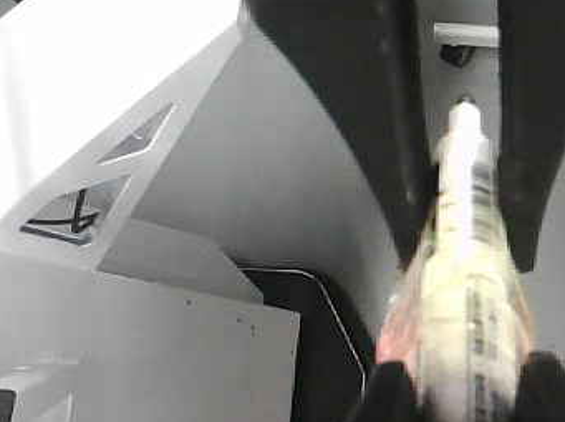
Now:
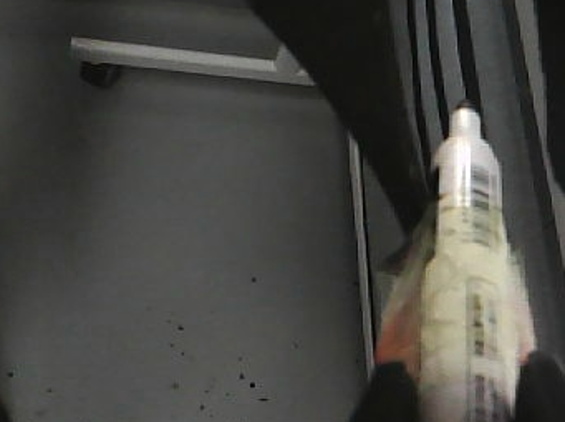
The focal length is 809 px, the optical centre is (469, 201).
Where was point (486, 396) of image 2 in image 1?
moved
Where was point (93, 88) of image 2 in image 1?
[451, 67]
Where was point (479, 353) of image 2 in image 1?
moved
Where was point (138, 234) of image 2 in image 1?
hidden
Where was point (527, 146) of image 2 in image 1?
out of view
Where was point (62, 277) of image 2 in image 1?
hidden
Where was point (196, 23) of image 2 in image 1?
hidden
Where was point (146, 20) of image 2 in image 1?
out of view
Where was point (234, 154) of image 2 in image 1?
out of view
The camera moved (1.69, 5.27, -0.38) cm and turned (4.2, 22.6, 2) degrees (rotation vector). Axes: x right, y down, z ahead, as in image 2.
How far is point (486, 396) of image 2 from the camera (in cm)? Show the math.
In image 1: it moved, so can't triangulate
Depth by eye ≈ 11.1 cm
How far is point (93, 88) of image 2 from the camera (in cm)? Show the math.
In image 1: (451, 67)
Lens distortion: small
With the camera's turn undone = (451, 67) rotated by (-4.2, -22.6, -2) degrees = (109, 125)
Shift in y = 125 - 88 = 37 px
Pixels from centre = 125 - 201 = -76 px
Depth = (focal length × move down - pixels from centre × move ahead) / shift = (809 × 5.27 - (-76) × (-0.38)) / 37 = (4263.43 - 28.88) / 37 = 4234.55 / 37 = 114.4 cm
